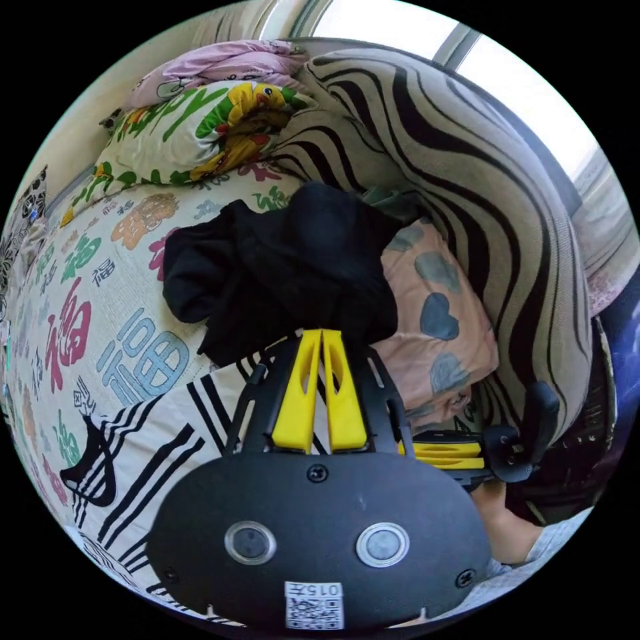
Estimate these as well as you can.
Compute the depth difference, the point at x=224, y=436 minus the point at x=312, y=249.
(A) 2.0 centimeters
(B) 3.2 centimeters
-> (B)
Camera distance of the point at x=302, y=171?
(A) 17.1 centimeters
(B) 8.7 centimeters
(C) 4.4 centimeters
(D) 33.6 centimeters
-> (D)
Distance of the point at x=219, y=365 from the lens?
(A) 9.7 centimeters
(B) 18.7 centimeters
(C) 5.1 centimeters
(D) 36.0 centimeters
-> (B)
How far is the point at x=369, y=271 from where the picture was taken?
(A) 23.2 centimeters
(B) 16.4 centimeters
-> (B)
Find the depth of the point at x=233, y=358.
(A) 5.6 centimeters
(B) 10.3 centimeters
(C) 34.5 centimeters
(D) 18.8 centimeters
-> (D)
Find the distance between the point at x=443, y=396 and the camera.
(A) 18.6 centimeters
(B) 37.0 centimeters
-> (A)
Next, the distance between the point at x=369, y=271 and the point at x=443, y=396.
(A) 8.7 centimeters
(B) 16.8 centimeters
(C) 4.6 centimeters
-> (B)
